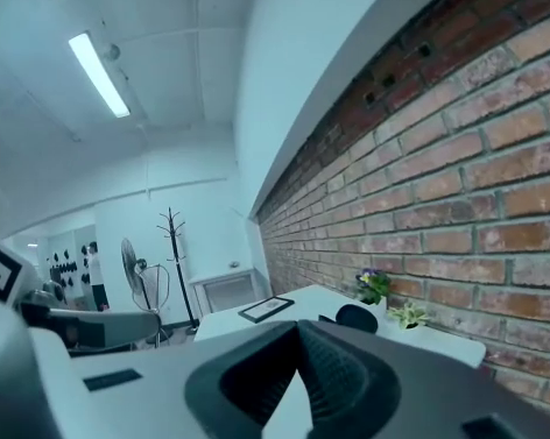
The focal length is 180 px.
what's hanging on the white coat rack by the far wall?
The coat rack is black, and it looks empty.
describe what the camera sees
A wide-angle view past a gripper's dark fingers shows a white table with a black frame, a dark rounded object and potted plants beside a brick wall, with a fan and coat rack in the background.
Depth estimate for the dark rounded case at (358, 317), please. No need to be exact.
About 41 centimetres.
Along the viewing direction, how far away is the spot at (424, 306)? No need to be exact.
About 30 centimetres.
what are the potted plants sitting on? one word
table
